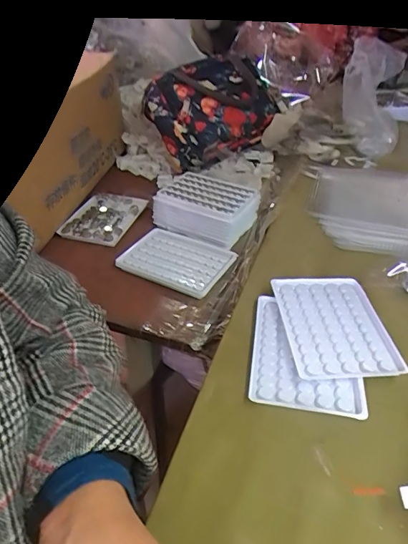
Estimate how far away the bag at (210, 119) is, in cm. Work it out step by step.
Edge pixels: (159, 133), (263, 81)
Real size: about 20.5 cm
Size in the image = sqrt((263 - 159)^2 + (133 - 81)^2) = 116 px
Focal length: about 430 px
Distance from the camera = focal length * real size / size in the image = 430 * 20.5 / 116 = 76.0 cm
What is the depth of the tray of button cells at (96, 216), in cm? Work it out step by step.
Edge pixels: (56, 233), (148, 200)
Real size: about 14.5 cm
Size in the image = sqrt((148 - 56)^2 + (233 - 200)^2) = 98 px
Distance from the camera = focal length * real size / size in the image = 430 * 14.5 / 98 = 63.6 cm
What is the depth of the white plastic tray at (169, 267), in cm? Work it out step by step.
Edge pixels: (115, 266), (236, 254)
Real size: about 15.8 cm
Size in the image = sqrt((236 - 115)^2 + (266 - 254)^2) = 122 px
Distance from the camera = focal length * real size / size in the image = 430 * 15.8 / 122 = 55.7 cm
